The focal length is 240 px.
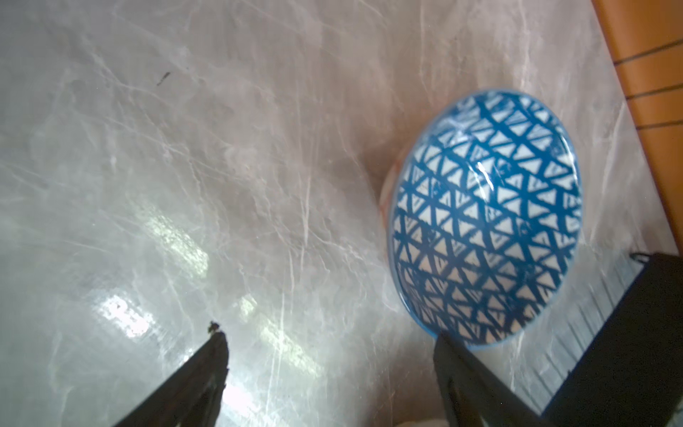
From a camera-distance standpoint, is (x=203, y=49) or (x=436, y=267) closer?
(x=203, y=49)

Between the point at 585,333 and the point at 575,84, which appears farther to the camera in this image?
the point at 585,333

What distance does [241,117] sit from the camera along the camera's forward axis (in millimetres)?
132

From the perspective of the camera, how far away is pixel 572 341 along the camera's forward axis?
0.229 meters

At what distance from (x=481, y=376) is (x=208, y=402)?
88 mm

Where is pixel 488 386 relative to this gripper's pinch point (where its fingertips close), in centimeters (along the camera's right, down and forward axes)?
(4.6, -0.3, -2.5)

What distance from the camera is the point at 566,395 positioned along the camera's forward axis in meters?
0.188

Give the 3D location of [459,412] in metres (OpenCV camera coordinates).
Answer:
(0.044, 0.066, 0.084)

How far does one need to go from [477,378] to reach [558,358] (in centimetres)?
24.3

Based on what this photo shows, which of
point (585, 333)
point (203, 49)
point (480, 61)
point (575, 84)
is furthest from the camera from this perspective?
point (585, 333)

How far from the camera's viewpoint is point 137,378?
0.132 meters

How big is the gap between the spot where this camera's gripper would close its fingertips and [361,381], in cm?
10.2

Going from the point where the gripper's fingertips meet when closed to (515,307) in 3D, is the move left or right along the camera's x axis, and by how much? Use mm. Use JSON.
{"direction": "right", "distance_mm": 103}

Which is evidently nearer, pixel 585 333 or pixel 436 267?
pixel 436 267

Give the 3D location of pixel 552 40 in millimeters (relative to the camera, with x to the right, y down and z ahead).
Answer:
(170, -123, 186)

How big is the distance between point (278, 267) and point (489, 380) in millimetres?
111

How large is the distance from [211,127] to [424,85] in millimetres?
135

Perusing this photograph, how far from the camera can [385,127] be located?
15.6cm

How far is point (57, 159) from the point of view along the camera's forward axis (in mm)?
113

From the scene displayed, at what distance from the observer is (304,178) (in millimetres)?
145

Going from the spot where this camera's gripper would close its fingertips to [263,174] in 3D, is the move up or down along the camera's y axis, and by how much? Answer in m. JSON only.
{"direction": "up", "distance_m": 0.070}

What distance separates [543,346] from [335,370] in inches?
7.86

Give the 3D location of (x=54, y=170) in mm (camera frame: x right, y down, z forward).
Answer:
(-132, -17, 113)

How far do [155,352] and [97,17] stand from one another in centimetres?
16.0

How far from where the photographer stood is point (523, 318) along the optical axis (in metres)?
0.129

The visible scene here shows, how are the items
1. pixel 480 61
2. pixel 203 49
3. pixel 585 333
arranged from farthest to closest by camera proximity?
pixel 585 333, pixel 480 61, pixel 203 49

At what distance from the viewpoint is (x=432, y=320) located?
119 millimetres
